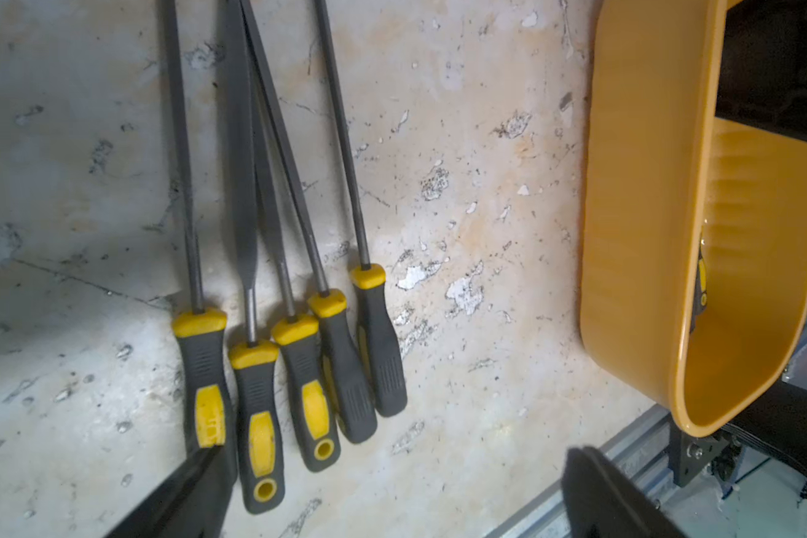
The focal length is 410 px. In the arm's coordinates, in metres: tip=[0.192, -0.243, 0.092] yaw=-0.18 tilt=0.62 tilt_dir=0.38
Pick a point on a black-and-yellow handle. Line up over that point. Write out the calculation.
Black-and-yellow handle: pixel (297, 332)
Spot straight below the gripper: (308, 351)
Offset right in the image ≈ -0.003 m
Offset up in the image ≈ 0.008 m
Image right, in the arm's axes = (cos(yaw), sin(yaw)) = (cos(-0.18), sin(-0.18)) = (0.984, -0.179)
Image up, in the arm's axes = (-sin(yaw), cos(yaw)) = (0.179, 0.984)
Move = offset right * image right + offset up * image up = -0.003 * (0.984, -0.179) + 0.008 * (0.179, 0.984) = (-0.002, 0.008) m
Target = tip + move = (0.192, -0.243) + (-0.002, 0.008) = (0.190, -0.235) m
Distance to move = sqrt((-0.002)^2 + 0.008^2) = 0.008 m
Lined up already (within 0.02 m)? 0.008 < 0.02, so yes
